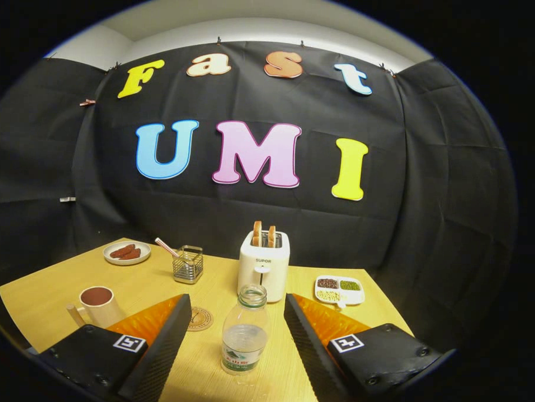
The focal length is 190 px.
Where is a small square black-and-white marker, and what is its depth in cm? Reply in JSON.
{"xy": [346, 343], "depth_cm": 6.0}
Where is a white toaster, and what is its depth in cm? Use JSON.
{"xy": [263, 261], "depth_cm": 43.4}
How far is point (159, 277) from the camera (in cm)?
56.5
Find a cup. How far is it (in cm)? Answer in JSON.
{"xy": [111, 314], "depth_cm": 26.8}
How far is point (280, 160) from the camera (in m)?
0.726
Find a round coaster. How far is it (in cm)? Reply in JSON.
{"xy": [200, 321], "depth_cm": 36.5}
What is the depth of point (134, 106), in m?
0.765
